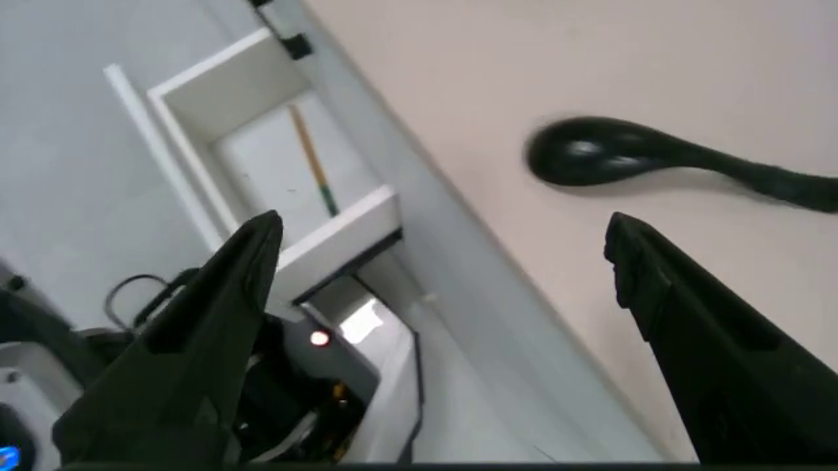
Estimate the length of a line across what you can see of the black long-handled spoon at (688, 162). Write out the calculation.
Physical size ≈ 14.5 cm
Opposite edges: (529, 146), (798, 173)
Size in the image = sqrt((798 - 529)^2 + (173 - 146)^2) = 270 px
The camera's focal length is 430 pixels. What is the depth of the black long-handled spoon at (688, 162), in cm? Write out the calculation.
Depth = focal length * physical size / size in the image = 430 * 14.5 / 270 = 23.1 cm
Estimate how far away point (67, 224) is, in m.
1.12
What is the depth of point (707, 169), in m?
0.22
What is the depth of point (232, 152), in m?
0.71
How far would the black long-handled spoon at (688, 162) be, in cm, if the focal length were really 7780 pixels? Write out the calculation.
Depth = focal length * physical size / size in the image = 7780 * 14.5 / 270 = 417.8 cm
